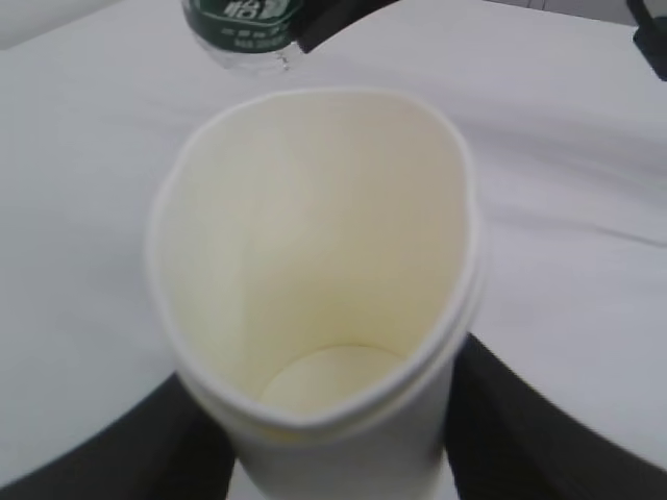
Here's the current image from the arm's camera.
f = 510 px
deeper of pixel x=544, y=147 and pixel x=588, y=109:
pixel x=588, y=109
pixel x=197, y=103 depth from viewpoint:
361 mm
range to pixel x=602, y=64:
509 mm
